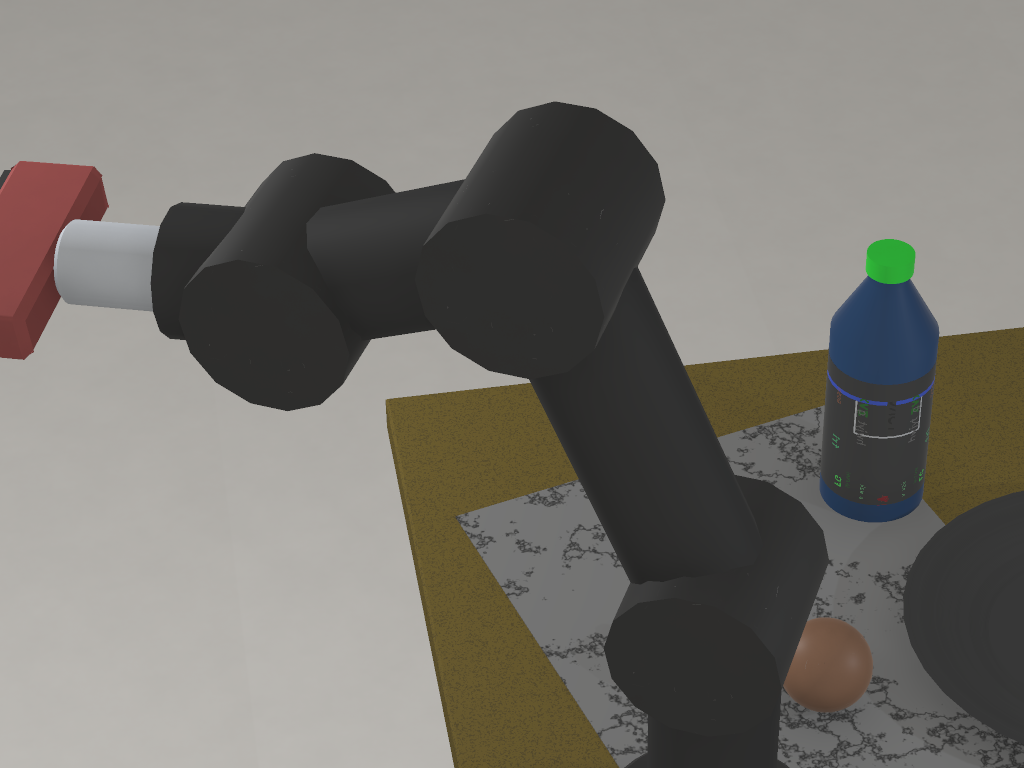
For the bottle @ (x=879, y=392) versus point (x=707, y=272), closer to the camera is the bottle @ (x=879, y=392).
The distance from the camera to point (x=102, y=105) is 3.9 m.
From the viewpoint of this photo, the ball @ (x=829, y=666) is 1.6 m away.
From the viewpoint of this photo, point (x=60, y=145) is 3.8 m away.
